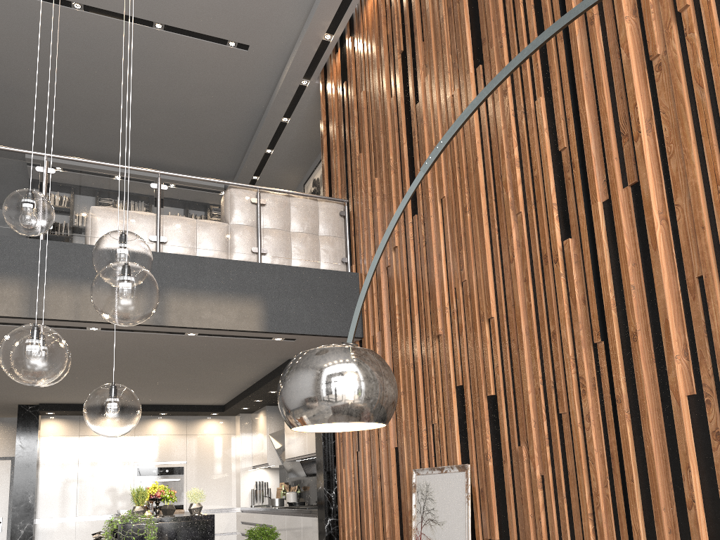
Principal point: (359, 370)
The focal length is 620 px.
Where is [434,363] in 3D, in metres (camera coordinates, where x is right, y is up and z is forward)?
(0.52, 0.05, 4.32)

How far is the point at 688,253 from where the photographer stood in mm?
2479

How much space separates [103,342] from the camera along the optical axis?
5197 mm

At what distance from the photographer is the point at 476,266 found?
384 centimetres

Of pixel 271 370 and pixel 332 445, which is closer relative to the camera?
pixel 332 445

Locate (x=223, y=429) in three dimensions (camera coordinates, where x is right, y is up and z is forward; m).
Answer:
(-2.10, -0.92, 9.52)

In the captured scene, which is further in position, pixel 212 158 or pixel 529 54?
pixel 212 158

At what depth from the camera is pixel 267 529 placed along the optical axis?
469cm

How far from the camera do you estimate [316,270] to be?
539 cm

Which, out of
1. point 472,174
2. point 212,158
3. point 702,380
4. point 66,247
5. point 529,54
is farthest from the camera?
point 212,158

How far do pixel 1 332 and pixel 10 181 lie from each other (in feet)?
3.75

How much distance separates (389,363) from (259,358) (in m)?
1.69

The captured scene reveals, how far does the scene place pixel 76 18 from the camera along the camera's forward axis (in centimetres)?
599

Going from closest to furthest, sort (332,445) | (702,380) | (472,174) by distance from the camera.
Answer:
(702,380) < (472,174) < (332,445)

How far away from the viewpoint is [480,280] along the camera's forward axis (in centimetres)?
379

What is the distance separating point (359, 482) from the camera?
5422mm

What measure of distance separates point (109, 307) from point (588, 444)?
219 centimetres

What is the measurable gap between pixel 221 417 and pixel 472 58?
6.83m

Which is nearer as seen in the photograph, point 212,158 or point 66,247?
point 66,247

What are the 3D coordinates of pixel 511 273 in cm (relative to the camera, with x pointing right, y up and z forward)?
(86, 55, 350)

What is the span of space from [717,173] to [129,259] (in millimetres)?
2329

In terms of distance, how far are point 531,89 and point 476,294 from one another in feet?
3.91

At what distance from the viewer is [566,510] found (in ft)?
10.1
